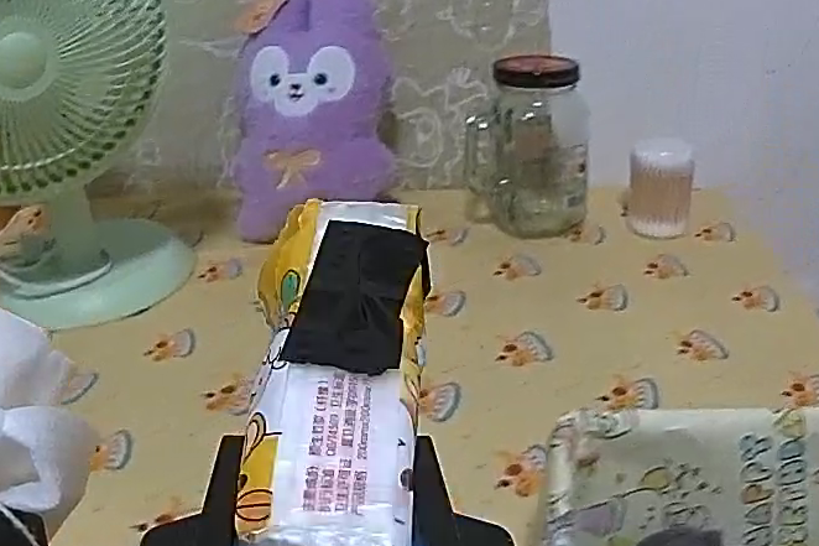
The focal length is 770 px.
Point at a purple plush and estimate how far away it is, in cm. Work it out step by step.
Position in the image: (311, 88)
Edges: (239, 114), (382, 109)
Apparent size = √((382 - 239)² + (114 - 109)²) = 143 px
Actual size ≈ 12.3 cm
Depth = focal length × actual size / apparent size = 770 × 12.3 / 143 = 66.2 cm
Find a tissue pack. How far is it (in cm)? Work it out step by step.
Position in the image: (330, 435)
Edges: (246, 429), (415, 440)
Apparent size = √((415 - 246)² + (440 - 429)²) = 169 px
Actual size ≈ 2.3 cm
Depth = focal length × actual size / apparent size = 770 × 2.3 / 169 = 10.5 cm
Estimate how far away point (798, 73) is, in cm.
64.4
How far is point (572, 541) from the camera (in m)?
0.204
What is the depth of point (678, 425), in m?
0.245
